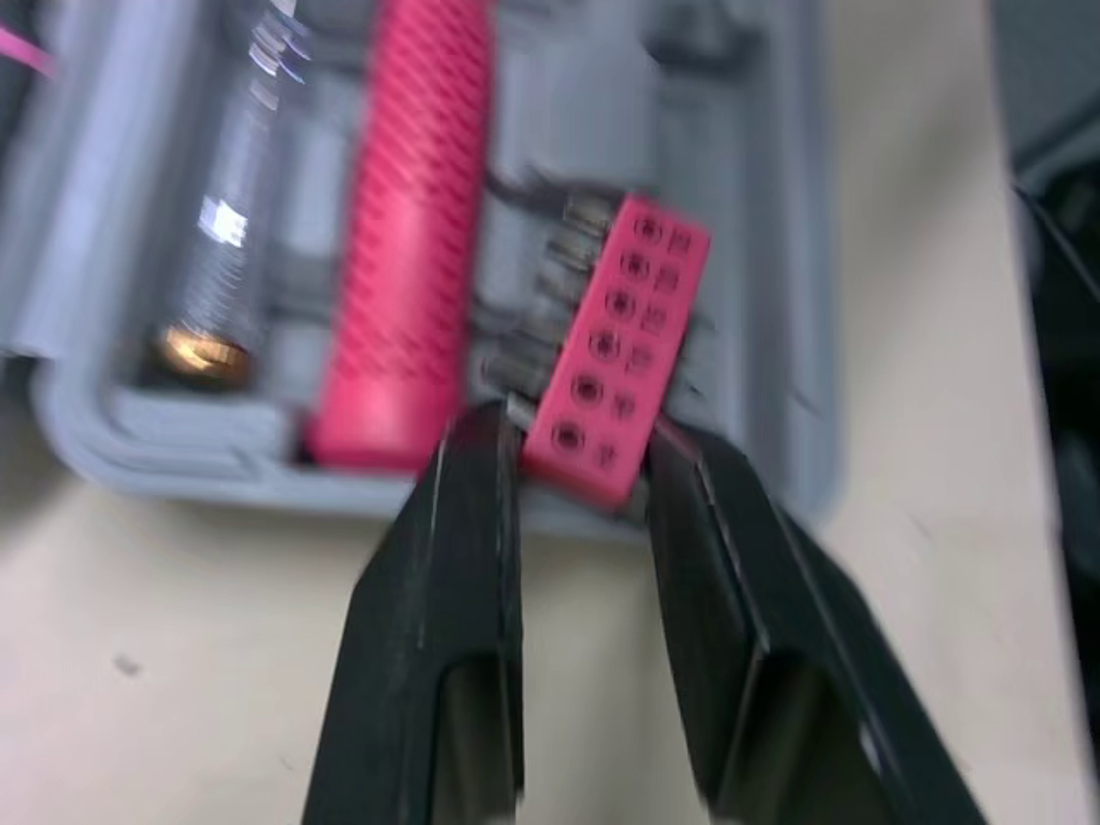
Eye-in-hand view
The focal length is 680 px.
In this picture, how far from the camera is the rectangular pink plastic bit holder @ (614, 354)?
The z-distance from the camera to the rectangular pink plastic bit holder @ (614, 354) is 10.0 cm.
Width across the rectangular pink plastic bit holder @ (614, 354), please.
Width-wise, the rectangular pink plastic bit holder @ (614, 354) comes in at 1.7 cm.
